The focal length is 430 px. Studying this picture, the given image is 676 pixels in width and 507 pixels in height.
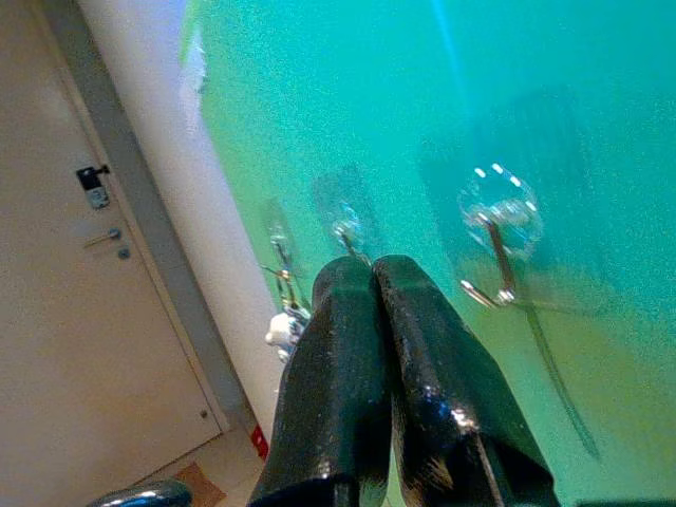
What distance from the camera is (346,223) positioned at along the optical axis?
0.606ft

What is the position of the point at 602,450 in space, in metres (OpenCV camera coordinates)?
(0.067, 0.051, 0.107)

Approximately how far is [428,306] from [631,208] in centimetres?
4.4

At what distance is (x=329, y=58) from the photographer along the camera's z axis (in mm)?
150

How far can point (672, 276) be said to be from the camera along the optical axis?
3.09 inches

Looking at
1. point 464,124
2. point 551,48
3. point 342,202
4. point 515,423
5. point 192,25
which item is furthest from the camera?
point 192,25

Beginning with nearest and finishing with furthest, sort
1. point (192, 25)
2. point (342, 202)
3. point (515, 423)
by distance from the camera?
point (515, 423) < point (342, 202) < point (192, 25)

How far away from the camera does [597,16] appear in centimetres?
7.4

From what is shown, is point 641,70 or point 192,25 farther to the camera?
point 192,25

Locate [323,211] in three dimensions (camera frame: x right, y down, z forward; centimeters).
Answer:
(-0.7, -1.8, 20.1)

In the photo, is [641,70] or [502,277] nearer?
[641,70]

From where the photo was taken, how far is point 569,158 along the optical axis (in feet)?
0.287

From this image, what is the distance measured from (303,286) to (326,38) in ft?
0.533

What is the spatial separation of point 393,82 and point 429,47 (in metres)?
0.018

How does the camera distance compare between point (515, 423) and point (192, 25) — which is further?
point (192, 25)

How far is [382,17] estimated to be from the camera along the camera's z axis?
0.388 ft

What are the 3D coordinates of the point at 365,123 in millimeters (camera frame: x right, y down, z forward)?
(9, -43, 144)

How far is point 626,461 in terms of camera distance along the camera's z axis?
0.335ft

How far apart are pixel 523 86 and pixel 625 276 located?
0.146 feet

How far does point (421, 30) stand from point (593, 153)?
0.053m

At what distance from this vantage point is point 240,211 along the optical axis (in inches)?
14.08

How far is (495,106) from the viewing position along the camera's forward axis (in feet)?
0.321
